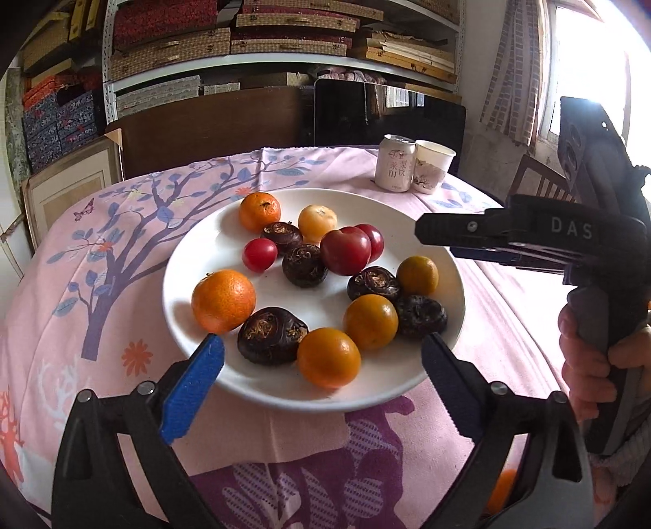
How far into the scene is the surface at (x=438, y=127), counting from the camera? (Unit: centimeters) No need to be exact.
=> Roughly 114 centimeters from the viewpoint.
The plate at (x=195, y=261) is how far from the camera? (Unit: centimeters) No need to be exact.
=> Somewhere near 21 centimeters.
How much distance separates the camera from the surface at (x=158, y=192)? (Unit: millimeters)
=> It's 354 millimeters away.
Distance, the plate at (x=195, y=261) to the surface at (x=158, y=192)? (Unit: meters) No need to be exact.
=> My estimate is 0.26 meters.
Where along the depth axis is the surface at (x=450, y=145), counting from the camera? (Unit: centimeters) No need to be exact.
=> 122 centimeters from the camera.
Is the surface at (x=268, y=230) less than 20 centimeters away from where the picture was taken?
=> No
